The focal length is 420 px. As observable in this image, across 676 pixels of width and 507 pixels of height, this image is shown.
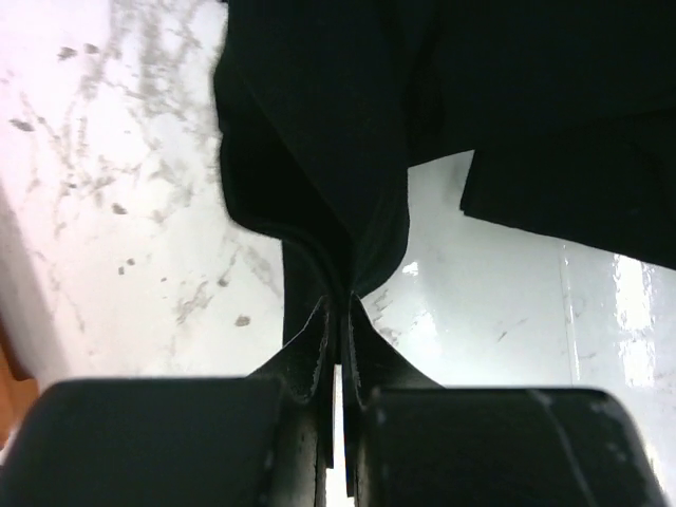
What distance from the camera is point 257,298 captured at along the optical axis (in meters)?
0.233

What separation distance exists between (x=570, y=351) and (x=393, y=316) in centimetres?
8.0

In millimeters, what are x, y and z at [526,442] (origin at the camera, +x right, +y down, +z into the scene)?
(14, 14, 31)

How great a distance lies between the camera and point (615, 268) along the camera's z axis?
0.537 ft

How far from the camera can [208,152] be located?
0.219m

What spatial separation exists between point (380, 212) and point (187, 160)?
0.414ft

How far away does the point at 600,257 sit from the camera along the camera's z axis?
0.164 metres

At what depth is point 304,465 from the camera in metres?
0.055

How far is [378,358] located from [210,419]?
60 millimetres

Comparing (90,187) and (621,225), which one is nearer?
(621,225)

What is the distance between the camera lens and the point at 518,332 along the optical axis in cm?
18.5

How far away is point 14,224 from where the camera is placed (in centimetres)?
29.6

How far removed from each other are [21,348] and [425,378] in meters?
0.384

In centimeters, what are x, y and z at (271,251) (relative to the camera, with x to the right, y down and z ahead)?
(-3.8, -0.2, 22.1)

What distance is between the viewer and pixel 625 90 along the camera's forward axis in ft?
0.469

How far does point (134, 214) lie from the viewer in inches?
9.85

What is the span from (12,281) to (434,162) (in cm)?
33.1

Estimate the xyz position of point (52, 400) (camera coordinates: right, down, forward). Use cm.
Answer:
(-2.4, 1.2, 3.3)

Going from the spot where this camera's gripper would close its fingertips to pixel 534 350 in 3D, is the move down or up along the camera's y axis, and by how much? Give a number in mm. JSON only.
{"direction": "down", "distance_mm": 24}

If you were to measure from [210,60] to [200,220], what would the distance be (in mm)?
84

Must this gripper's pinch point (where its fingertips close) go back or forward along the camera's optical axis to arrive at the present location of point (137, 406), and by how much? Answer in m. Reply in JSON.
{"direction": "back", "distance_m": 0.117}

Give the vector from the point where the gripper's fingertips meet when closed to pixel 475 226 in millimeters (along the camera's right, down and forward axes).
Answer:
(59, -31, 30)

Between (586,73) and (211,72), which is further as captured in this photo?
(211,72)

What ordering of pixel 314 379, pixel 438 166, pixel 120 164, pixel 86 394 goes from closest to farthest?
pixel 86 394 < pixel 314 379 < pixel 438 166 < pixel 120 164

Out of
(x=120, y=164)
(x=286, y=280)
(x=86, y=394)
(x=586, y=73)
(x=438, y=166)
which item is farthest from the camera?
(x=120, y=164)

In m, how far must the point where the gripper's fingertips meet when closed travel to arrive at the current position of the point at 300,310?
0.071

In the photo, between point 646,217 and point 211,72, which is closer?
point 646,217
